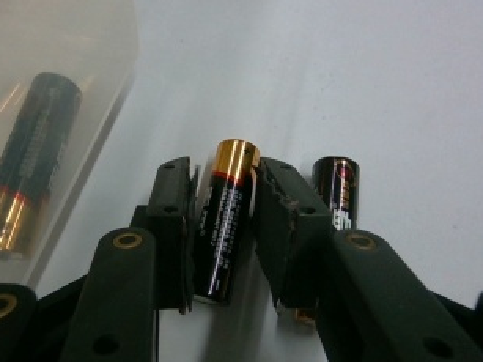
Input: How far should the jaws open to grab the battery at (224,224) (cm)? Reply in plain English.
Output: Probably around 1.2 centimetres.
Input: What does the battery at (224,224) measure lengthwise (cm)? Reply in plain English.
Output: 4.5 centimetres, roughly.
